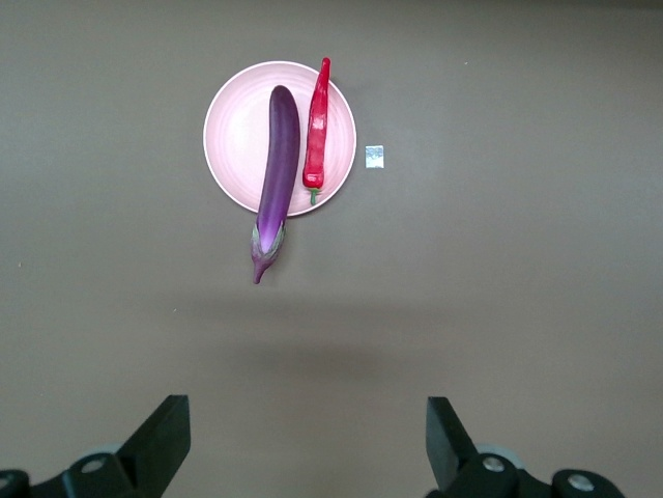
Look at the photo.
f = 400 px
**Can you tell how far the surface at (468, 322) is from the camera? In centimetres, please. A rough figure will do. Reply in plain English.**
Around 56 cm.

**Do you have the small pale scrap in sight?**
Yes.

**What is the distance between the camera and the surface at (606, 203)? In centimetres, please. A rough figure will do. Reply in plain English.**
Depth: 55 cm.

